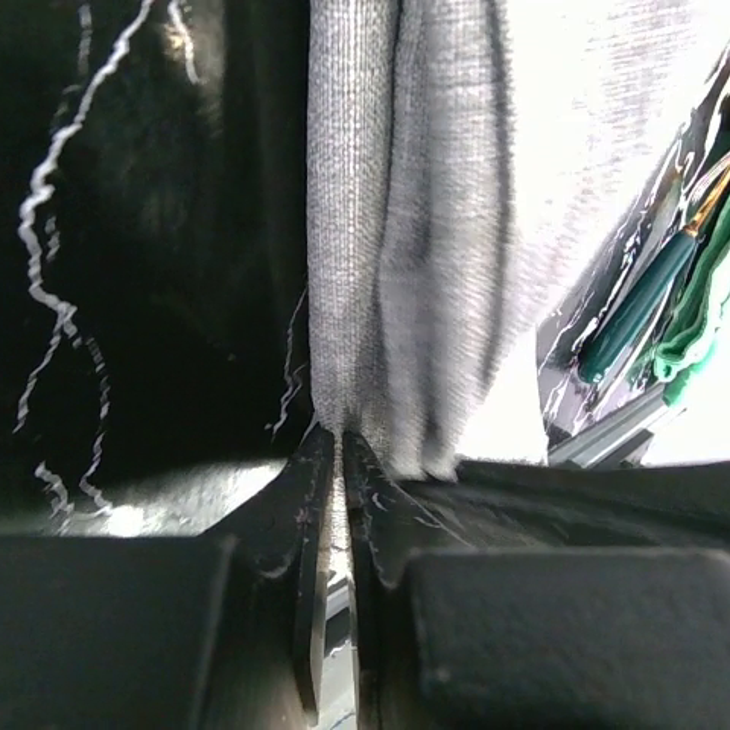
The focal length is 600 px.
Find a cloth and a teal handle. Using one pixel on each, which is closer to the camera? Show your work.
Cloth: pixel (487, 136), depth ≈ 10.4 cm
Teal handle: pixel (622, 330), depth ≈ 28.3 cm
Comparison: 10.4 < 28.3
Answer: cloth
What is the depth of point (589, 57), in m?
0.105
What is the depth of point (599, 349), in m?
0.282
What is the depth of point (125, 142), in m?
0.081
